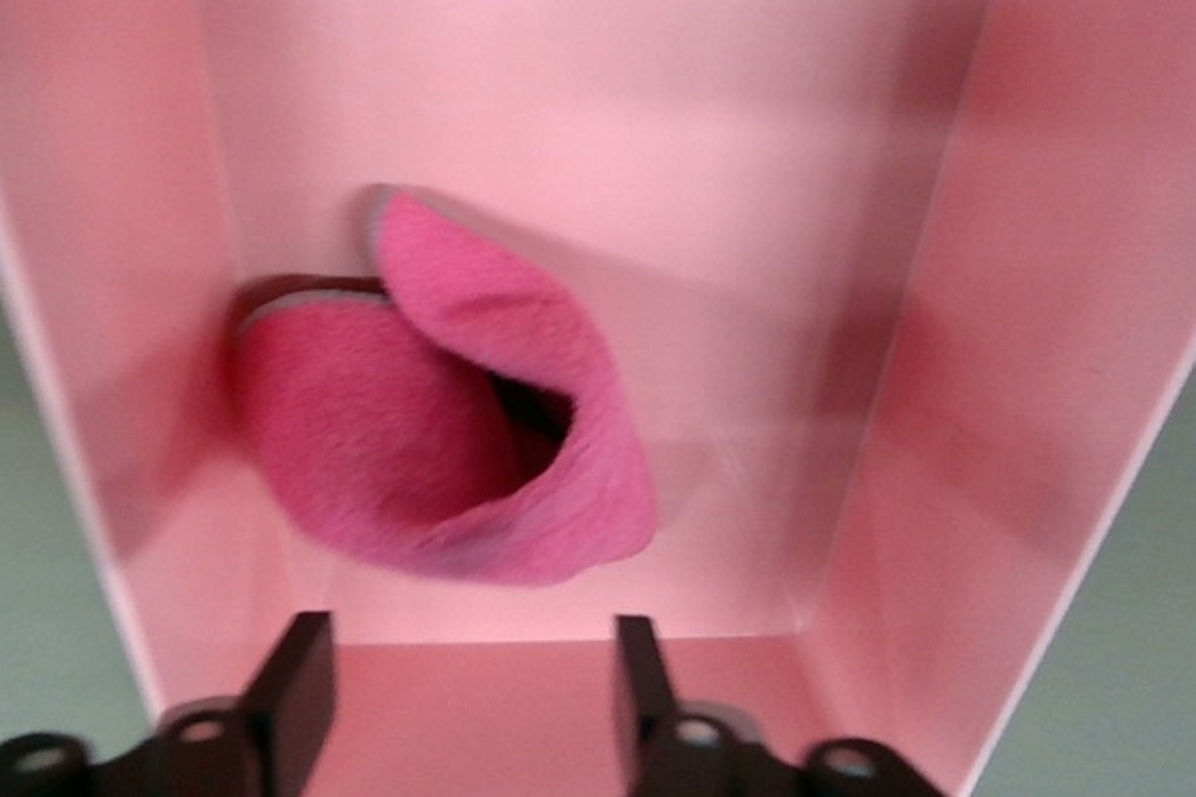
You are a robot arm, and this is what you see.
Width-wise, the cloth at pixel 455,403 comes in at 3.9 in.
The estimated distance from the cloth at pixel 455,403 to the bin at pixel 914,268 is 6.2 in.
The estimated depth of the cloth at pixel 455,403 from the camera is 9.7 in.
